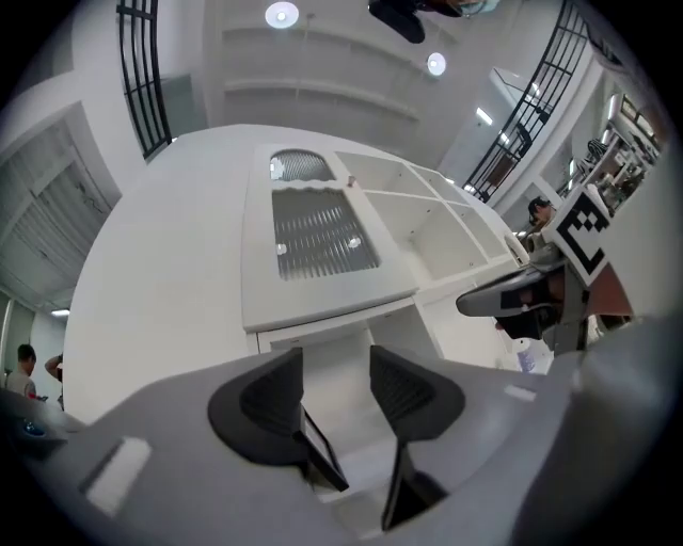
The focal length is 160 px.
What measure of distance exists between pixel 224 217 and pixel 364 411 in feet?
2.85

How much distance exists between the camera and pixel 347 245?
0.986ft

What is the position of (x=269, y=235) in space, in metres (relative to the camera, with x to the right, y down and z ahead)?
(-0.124, -0.064, 0.269)

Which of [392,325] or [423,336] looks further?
[392,325]

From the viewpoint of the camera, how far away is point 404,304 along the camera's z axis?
0.905 ft

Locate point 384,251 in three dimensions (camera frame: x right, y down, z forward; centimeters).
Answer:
(8.9, -3.9, 30.7)

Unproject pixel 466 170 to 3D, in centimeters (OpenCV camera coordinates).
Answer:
(471.4, -373.3, 442.1)

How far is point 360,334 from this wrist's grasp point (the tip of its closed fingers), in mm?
385

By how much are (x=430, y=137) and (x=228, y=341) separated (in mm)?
6373

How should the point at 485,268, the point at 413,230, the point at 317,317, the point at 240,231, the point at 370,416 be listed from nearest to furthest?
the point at 317,317 < the point at 370,416 < the point at 485,268 < the point at 240,231 < the point at 413,230

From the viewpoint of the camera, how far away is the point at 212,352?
1.139 feet

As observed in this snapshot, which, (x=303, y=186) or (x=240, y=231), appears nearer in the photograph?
(x=303, y=186)

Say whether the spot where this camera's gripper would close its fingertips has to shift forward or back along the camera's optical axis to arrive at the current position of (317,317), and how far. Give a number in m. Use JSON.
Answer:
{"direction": "forward", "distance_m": 0.115}

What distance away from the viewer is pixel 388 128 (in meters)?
3.55

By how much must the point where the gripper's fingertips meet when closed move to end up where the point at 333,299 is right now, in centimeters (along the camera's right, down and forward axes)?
(-1.7, -1.1, 12.4)

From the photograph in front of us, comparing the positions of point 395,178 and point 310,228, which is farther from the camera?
point 395,178

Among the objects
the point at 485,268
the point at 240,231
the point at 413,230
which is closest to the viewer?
the point at 485,268

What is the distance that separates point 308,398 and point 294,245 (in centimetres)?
38.2

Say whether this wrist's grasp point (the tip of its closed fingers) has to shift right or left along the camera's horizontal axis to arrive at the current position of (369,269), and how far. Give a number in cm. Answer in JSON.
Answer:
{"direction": "right", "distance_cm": 4.5}

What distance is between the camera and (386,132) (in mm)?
3669

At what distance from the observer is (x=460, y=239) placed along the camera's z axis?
0.51m

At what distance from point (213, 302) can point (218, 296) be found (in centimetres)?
2.1

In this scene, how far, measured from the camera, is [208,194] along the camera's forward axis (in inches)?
25.41

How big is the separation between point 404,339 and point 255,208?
41.4 centimetres

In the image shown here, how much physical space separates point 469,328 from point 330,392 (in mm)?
626

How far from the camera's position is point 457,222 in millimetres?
512

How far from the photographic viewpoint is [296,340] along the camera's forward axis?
0.761ft
